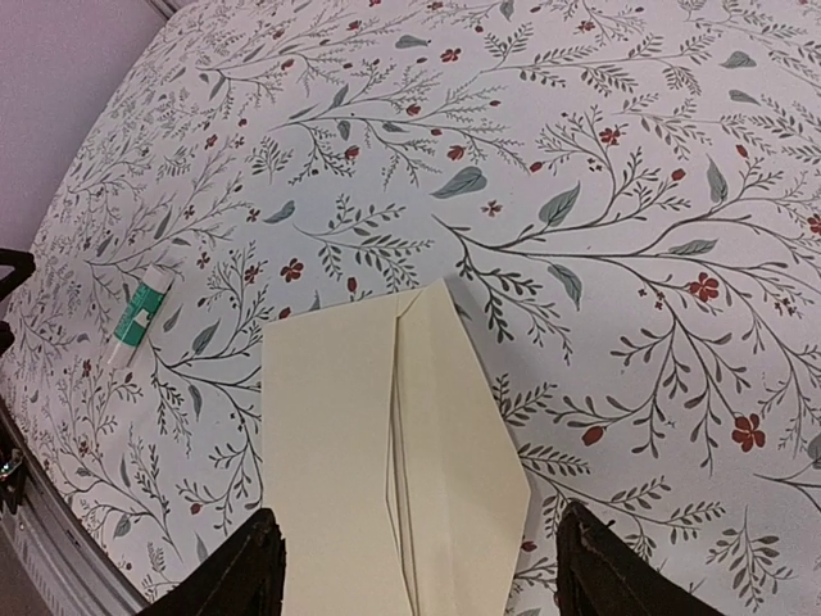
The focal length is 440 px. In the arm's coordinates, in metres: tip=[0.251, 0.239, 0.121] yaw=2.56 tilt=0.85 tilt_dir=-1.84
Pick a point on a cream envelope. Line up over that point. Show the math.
Cream envelope: pixel (398, 493)
Where the gripper would land: (497, 492)
Offset right in the image ≈ -0.050 m
Offset up in the image ≈ 0.000 m
Image right, in the arm's axes = (cos(yaw), sin(yaw)) = (cos(2.56), sin(2.56)) = (-0.836, 0.549)
Image up, in the arm's axes = (-sin(yaw), cos(yaw)) = (-0.549, -0.836)
Move = offset right × image right + offset up × image up = -0.050 × (-0.836, 0.549) + 0.000 × (-0.549, -0.836) = (0.042, -0.027) m
Target = tip + move = (0.251, 0.239) + (0.042, -0.027) = (0.293, 0.212) m
Length of the move = √(0.042² + (-0.027)²) = 0.050 m
Lined up before moving (within 0.02 m)? 0.050 ≥ 0.02, so no
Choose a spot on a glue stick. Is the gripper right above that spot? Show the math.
Glue stick: pixel (152, 289)
Where the gripper would land: (497, 492)
Offset right in the image ≈ -0.251 m
Offset up in the image ≈ 0.138 m
Image right, in the arm's axes = (cos(yaw), sin(yaw)) = (cos(2.56), sin(2.56)) = (-0.836, 0.549)
Image up, in the arm's axes = (-sin(yaw), cos(yaw)) = (-0.549, -0.836)
Move = offset right × image right + offset up × image up = -0.251 × (-0.836, 0.549) + 0.138 × (-0.549, -0.836) = (0.134, -0.253) m
Target = tip + move = (0.251, 0.239) + (0.134, -0.253) = (0.385, -0.014) m
Length of the move = √(0.134² + (-0.253)²) = 0.286 m
Lined up (within 0.02 m)? 0.286 ≥ 0.02, so no
